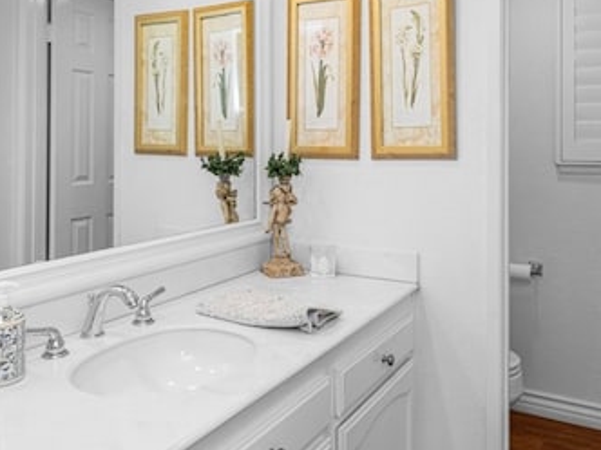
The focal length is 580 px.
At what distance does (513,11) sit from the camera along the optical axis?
277 centimetres

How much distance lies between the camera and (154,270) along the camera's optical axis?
1.68 m

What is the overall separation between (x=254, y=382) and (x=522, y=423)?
2106 mm

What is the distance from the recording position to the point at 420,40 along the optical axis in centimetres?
186

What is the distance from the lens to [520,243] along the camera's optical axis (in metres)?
2.88

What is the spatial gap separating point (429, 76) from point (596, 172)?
1.25 m

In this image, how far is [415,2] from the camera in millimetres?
1854

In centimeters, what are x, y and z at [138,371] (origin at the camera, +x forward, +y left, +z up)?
(142, 39, -35)

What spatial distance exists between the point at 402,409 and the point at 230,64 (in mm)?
1298

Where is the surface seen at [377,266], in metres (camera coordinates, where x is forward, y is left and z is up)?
(2.01, -0.26, -0.14)

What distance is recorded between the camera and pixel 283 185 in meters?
2.05

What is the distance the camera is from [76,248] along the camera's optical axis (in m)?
1.51

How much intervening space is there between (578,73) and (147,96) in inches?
77.9

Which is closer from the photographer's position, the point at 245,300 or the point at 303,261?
the point at 245,300

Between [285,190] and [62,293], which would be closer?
[62,293]

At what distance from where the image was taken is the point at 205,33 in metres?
1.98

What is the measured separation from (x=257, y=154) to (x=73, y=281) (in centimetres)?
91

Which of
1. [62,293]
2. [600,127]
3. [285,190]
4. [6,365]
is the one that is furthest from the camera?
[600,127]

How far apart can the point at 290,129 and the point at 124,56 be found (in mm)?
689

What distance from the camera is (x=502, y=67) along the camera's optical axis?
5.77ft

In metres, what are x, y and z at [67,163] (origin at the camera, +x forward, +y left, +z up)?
(1.53, 0.62, 0.17)

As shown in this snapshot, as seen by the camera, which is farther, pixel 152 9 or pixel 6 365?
pixel 152 9

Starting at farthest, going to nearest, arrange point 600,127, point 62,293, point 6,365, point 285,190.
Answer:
point 600,127 > point 285,190 > point 62,293 > point 6,365
